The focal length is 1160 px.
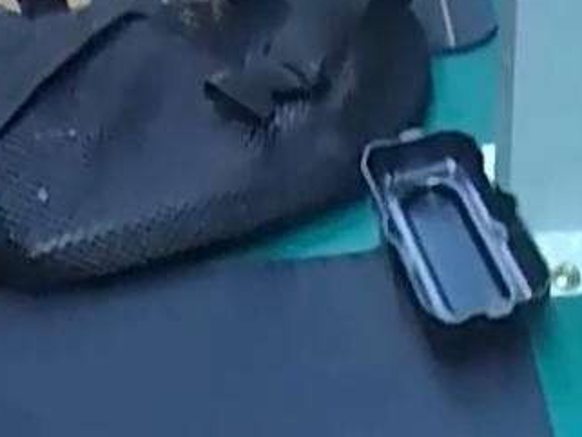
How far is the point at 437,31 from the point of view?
61.7 cm

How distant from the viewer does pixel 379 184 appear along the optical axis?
51.1cm

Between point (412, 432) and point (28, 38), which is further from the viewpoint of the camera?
point (28, 38)

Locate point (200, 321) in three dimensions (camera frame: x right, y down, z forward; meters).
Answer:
(-0.039, 0.044, 0.494)

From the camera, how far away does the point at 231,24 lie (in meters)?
0.61

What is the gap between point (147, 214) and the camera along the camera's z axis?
50.2 cm

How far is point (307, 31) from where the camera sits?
0.57 m

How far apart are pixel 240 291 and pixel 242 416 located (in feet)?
0.17

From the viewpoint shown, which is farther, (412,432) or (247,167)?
(247,167)

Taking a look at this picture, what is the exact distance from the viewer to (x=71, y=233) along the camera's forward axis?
0.49 m

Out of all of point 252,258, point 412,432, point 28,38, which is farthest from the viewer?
point 28,38

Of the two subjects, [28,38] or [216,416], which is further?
[28,38]

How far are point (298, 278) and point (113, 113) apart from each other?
114 millimetres

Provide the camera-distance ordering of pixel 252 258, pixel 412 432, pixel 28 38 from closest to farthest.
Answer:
pixel 412 432 < pixel 252 258 < pixel 28 38

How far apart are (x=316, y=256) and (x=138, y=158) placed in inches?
3.53

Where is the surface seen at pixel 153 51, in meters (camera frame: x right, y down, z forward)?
(-0.064, -0.077, 0.540)

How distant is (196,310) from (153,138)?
80mm

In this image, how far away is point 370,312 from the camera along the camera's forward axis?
0.48 m

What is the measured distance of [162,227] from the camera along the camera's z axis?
1.645 ft

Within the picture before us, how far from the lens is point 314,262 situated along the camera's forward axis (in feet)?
1.63

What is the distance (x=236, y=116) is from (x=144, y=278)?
3.21 inches

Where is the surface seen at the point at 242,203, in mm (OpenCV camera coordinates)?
(-21, -6, 506)
